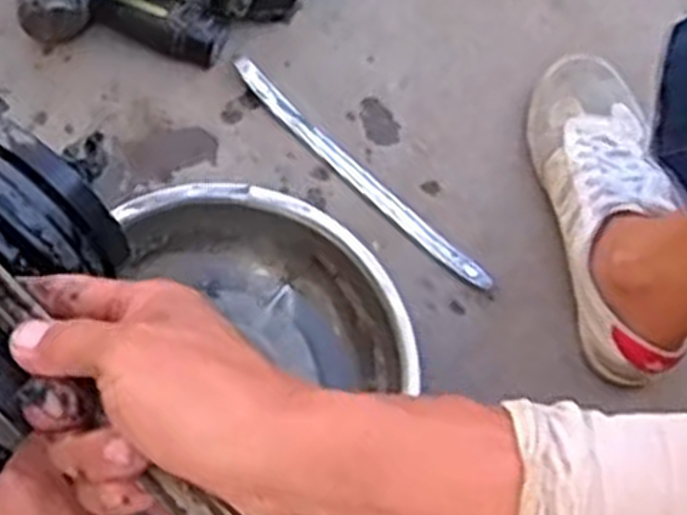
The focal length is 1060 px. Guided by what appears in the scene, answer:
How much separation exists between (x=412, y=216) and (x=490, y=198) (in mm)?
67

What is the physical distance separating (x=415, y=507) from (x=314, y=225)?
42.6cm

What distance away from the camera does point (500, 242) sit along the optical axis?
87.2 cm

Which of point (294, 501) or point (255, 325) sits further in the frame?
point (255, 325)

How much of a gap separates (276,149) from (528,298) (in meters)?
0.236

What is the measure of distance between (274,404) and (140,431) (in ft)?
0.155

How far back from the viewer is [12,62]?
87.1 centimetres

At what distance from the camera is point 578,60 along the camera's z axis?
87.6 cm

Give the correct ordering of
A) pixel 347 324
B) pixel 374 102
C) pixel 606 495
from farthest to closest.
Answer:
pixel 374 102
pixel 347 324
pixel 606 495

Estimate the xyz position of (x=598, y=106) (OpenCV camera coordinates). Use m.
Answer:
(0.205, -0.124, 0.874)

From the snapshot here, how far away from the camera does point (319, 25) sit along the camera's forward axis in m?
0.919

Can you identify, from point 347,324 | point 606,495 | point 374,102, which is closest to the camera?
point 606,495

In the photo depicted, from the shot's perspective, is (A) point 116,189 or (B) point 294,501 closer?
(B) point 294,501

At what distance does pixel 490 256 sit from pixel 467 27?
0.700ft

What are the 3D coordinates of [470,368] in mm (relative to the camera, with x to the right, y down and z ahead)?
(96, 84, 841)

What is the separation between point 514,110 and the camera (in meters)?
0.910

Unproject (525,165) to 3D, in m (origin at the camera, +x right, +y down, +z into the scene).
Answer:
(0.150, -0.078, 0.893)

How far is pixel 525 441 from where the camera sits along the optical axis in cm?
36.5

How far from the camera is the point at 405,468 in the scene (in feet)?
1.193

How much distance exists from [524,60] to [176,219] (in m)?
0.346

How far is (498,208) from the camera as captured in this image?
883 mm

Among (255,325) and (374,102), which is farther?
(374,102)

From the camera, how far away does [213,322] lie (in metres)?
0.387
